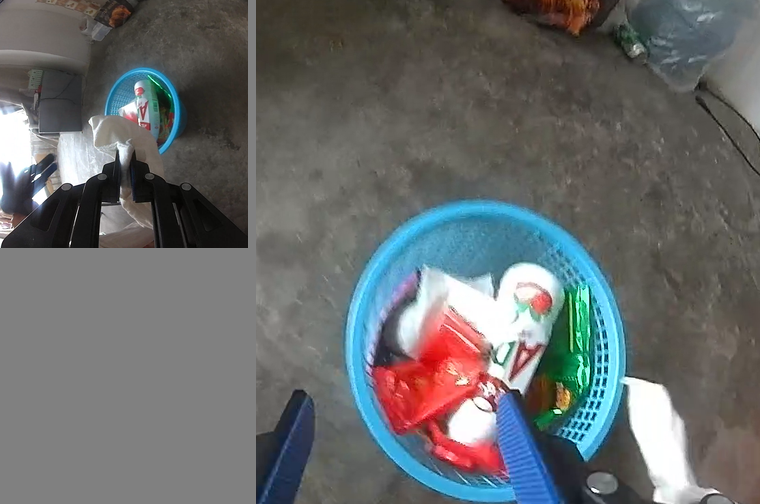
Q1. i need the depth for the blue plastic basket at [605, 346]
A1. Around 0.379 m.

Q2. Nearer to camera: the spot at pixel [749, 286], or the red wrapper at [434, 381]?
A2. I'd say the red wrapper at [434, 381].

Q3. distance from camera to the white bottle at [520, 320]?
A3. 0.352 m from the camera.

